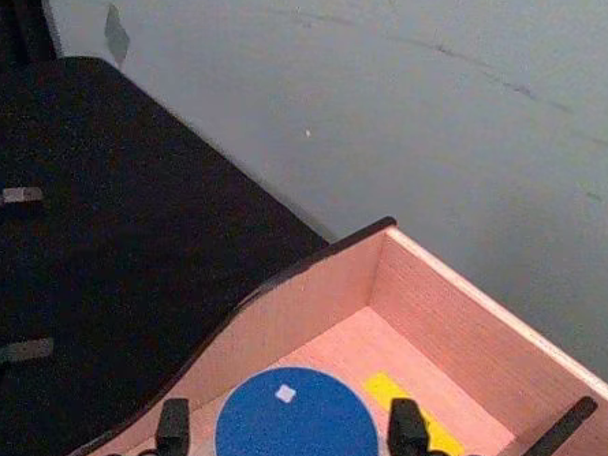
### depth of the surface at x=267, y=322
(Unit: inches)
9.1 inches

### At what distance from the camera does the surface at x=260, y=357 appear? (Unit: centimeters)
24.5 centimeters

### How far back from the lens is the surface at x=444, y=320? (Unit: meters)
0.244 meters

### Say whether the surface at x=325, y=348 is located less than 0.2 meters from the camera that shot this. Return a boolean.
false

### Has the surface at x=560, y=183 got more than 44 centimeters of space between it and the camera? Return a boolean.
false

